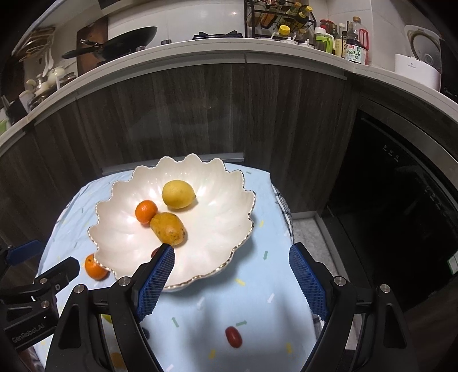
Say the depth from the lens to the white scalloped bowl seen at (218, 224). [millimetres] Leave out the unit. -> 309
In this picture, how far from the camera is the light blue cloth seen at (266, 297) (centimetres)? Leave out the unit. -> 21.2
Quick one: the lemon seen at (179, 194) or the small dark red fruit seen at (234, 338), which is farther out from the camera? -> lemon
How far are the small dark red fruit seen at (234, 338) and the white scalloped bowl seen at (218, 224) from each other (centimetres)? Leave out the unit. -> 19.3
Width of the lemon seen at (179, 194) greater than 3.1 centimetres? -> Yep
